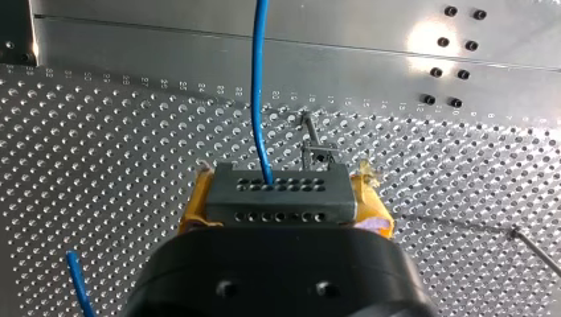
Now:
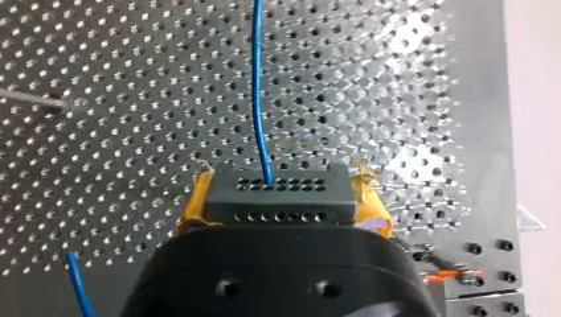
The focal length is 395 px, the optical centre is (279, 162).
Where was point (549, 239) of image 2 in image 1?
out of view
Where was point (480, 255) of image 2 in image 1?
out of view
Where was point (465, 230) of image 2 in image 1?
out of view
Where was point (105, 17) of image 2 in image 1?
out of view
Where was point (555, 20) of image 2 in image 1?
out of view
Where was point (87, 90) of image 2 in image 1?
out of view
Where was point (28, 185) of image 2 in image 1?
out of view
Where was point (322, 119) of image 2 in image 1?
out of view
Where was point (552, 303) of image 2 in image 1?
out of view
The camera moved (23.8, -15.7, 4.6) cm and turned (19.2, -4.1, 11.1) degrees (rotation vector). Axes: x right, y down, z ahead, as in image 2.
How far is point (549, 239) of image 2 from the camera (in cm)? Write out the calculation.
Same point in image 1: out of view, so can't triangulate
Depth by eye ≈ 40.0 cm
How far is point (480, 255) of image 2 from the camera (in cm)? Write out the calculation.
Same point in image 1: out of view, so can't triangulate
Depth by eye ≈ 37.3 cm
